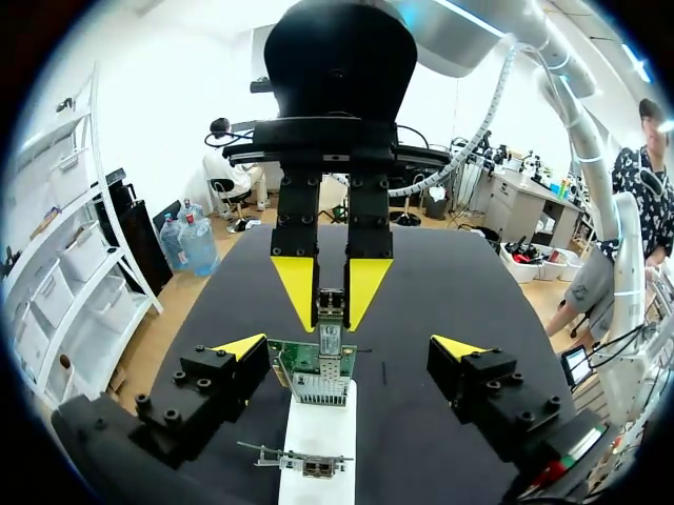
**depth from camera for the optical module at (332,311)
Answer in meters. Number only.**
0.113

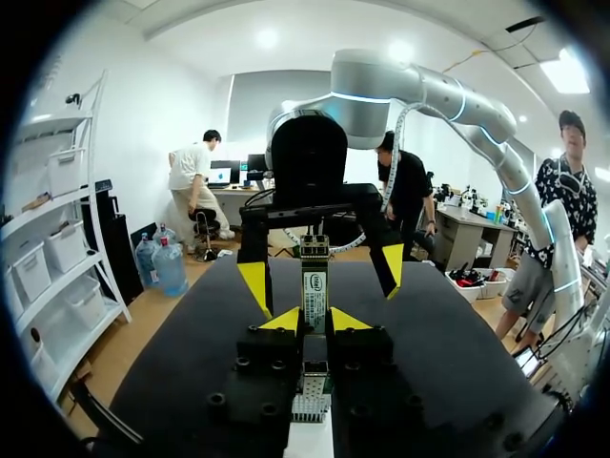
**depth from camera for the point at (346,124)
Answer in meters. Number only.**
0.274

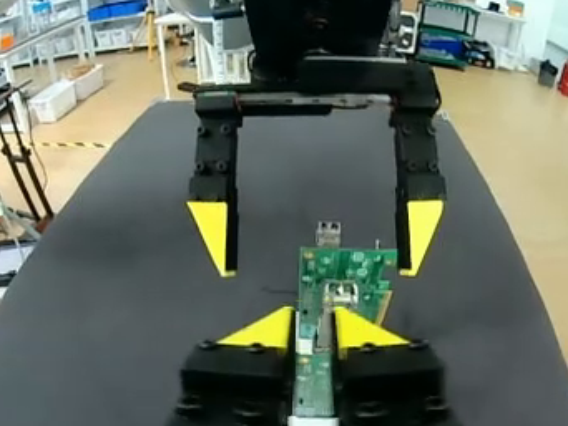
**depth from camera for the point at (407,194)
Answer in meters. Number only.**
0.163

